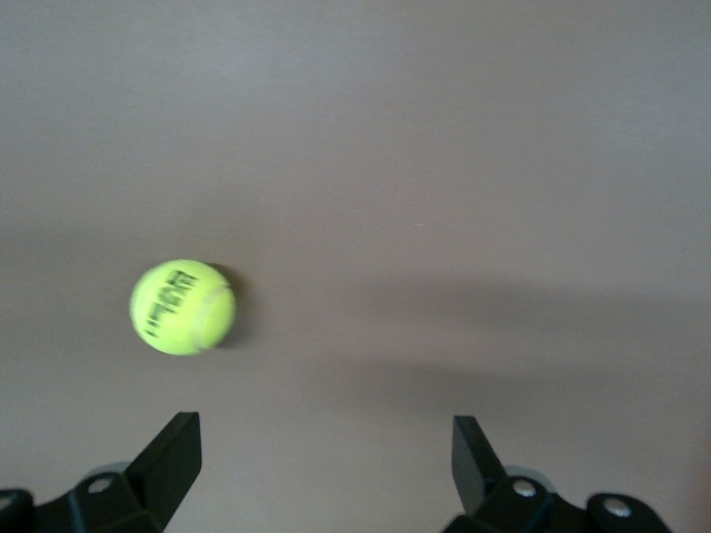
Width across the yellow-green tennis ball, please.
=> 6.8 centimeters
